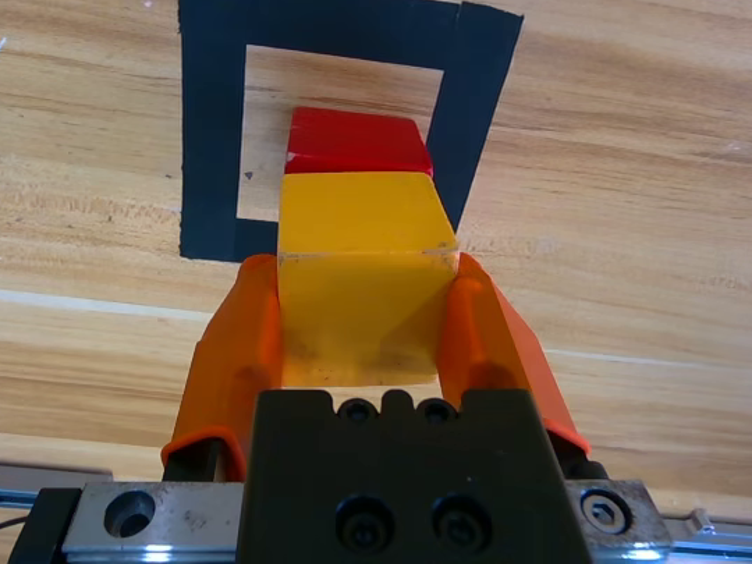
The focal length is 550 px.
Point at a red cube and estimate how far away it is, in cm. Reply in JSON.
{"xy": [330, 139], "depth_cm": 15.6}
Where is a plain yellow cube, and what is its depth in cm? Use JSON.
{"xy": [368, 254], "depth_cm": 12.1}
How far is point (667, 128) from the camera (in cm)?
18.3
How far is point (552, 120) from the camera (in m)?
0.182
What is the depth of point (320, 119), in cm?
17.1
